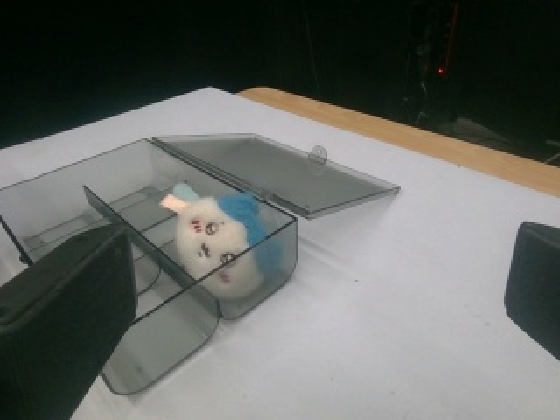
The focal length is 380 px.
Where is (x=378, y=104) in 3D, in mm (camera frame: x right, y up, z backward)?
(426, 456, -1636)

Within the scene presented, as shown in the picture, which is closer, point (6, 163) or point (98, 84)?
point (6, 163)

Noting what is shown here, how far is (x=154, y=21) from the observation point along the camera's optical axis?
0.87 metres

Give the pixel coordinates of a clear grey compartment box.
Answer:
[46, 205]

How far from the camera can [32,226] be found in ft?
0.94

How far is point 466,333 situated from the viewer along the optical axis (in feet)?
0.67

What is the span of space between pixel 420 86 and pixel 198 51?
1.20 meters

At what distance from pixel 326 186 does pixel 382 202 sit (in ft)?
0.16

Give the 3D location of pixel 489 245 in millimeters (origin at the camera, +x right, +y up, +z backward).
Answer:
(144, -25, -261)

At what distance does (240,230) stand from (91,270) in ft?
0.49

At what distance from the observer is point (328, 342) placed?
202 mm

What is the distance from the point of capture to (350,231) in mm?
281

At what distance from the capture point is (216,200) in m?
0.23

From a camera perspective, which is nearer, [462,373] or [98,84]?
[462,373]

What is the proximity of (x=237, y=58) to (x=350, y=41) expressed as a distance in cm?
54.5

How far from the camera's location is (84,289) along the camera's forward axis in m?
0.07

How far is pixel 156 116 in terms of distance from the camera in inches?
19.91

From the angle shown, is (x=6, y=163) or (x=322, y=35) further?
(x=322, y=35)
